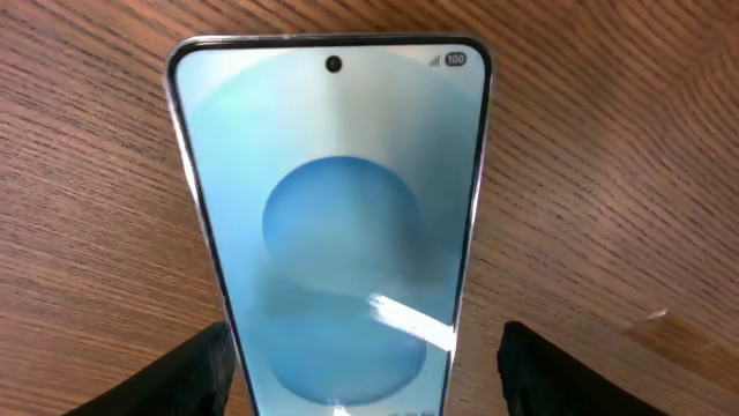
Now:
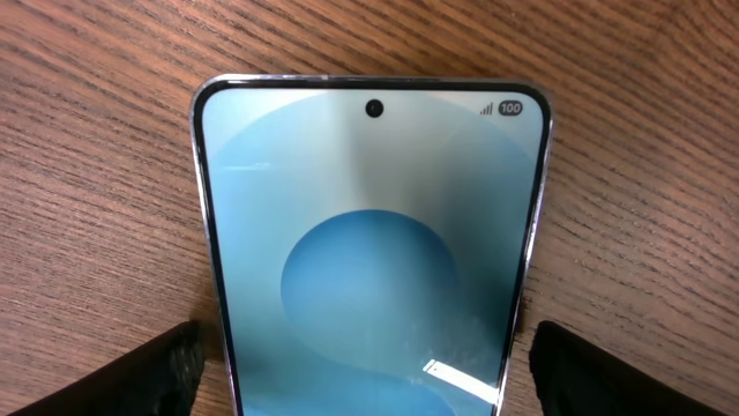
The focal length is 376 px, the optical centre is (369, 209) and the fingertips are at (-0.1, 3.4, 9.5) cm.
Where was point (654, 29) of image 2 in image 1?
[575, 0]
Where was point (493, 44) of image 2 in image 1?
[434, 2]
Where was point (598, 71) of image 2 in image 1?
[526, 34]
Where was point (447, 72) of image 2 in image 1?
[397, 26]
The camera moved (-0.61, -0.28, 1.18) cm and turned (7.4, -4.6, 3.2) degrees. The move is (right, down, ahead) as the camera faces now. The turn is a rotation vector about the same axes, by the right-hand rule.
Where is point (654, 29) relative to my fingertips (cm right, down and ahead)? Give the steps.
In image 1: (575, 0)
Lens distortion: small
Corrected for the turn = (575, 0) rotated by (-7.4, 4.6, -3.2) degrees = (591, 40)
Shift in x = 591 - 654 = -63 px
Pixels from centre = 591 - 369 = 222 px
Depth = (focal length × move right - pixels from centre × move ahead) / shift = (376 × (-0.61) - 222 × 1.18) / (-63) = (-229.36 - 261.96) / (-63) = -491.32 / (-63) = 7.8 cm
Right of the camera = (x - centre x) × depth / focal length = (654 - 369) × 7.8 / 376 = 5.9 cm
Down from the camera = (y - centre y) × depth / focal length = (29 - 209) × 7.8 / 376 = -3.7 cm
Offset = (right, down, depth) - fingertips = (5.9, -3.7, 7.8) - (-0.1, 3.4, 9.5) = (6.0, -7.1, -1.7) cm
Would closing now pinch that exact spot? no
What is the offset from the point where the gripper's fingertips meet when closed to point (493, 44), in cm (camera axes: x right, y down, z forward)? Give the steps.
In image 1: (434, 2)
Lens distortion: small
Corrected for the turn = (434, 2) rotated by (-7.4, 4.6, -3.2) degrees = (451, 55)
Shift in x = 451 - 493 = -42 px
Pixels from centre = 451 - 369 = 82 px
Depth = (focal length × move right - pixels from centre × move ahead) / shift = (376 × (-0.61) - 82 × 1.18) / (-42) = (-229.36 - 96.76) / (-42) = -326.12 / (-42) = 7.8 cm
Right of the camera = (x - centre x) × depth / focal length = (493 - 369) × 7.8 / 376 = 2.6 cm
Down from the camera = (y - centre y) × depth / focal length = (44 - 209) × 7.8 / 376 = -3.4 cm
Offset = (right, down, depth) - fingertips = (2.6, -3.4, 7.8) - (-0.1, 3.4, 9.5) = (2.7, -6.8, -1.7) cm
Would closing now pinch that exact spot? no
